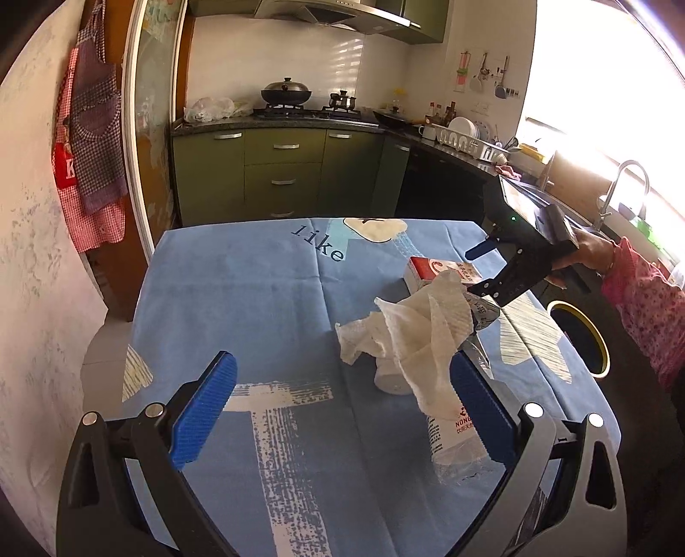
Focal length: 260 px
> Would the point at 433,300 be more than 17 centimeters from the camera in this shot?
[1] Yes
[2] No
[1]
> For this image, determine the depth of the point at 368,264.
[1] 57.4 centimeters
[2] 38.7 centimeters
[2]
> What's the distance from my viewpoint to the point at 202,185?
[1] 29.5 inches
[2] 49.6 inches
[2]
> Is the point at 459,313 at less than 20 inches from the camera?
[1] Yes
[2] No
[1]
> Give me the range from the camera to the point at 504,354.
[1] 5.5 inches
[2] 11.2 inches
[2]
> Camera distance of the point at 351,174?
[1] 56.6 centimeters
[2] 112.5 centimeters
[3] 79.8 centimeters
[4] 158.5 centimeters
[4]
